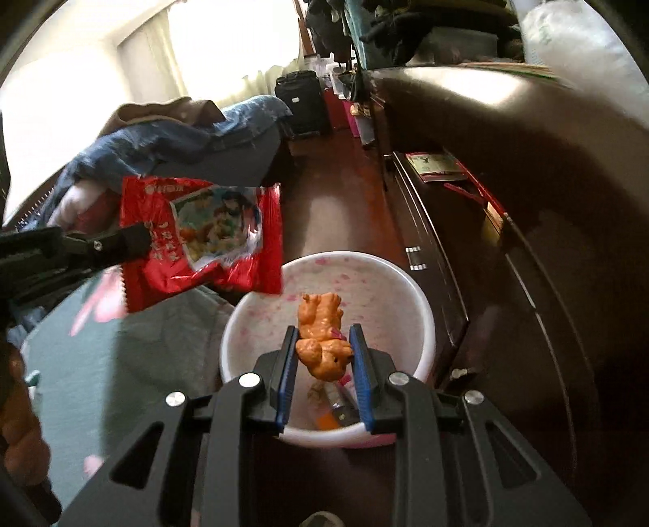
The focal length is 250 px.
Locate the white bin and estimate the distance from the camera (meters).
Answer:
(406, 292), 0.254 meters

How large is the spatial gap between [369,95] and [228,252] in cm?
108.2

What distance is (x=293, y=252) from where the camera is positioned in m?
1.059

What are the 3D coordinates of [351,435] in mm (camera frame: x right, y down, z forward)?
(19, 126, 157)

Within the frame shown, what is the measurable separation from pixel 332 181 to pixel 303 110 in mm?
1251

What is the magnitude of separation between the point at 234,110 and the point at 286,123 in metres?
0.859

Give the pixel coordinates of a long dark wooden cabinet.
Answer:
(527, 243)

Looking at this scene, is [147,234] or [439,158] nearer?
[147,234]

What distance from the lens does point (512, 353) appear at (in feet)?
0.475

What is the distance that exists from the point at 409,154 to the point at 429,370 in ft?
2.082

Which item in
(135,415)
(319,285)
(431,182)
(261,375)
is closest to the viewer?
(261,375)

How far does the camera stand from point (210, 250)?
146 mm

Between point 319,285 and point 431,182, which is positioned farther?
point 431,182

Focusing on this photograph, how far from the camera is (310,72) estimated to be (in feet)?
6.419

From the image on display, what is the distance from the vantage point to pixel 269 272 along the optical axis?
0.480 feet

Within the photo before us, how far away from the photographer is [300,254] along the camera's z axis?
1.043m

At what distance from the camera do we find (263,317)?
306 millimetres

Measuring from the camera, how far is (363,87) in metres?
1.164

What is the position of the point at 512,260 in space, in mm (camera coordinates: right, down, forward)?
(133, -7, 142)
